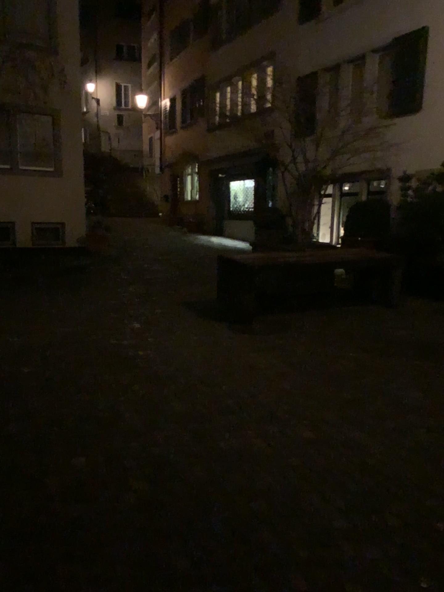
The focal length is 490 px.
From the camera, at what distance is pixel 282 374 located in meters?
4.26

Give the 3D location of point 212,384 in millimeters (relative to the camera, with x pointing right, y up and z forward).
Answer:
(-67, -765, 3953)

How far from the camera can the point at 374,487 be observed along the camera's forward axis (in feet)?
8.55

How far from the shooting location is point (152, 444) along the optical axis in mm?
2951

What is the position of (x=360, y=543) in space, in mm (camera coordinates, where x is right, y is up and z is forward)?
(620, -1126, 2164)

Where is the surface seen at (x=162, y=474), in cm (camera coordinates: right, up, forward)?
(-32, -99, 263)

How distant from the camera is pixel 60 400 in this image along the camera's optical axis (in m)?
3.50

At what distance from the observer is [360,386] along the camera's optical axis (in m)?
4.07

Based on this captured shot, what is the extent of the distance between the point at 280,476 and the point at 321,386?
149cm

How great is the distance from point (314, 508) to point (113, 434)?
1312mm

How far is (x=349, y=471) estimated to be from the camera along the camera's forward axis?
2754 millimetres

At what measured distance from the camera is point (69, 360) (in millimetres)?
4297

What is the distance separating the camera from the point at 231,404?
3574 mm

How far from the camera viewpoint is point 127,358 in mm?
4438
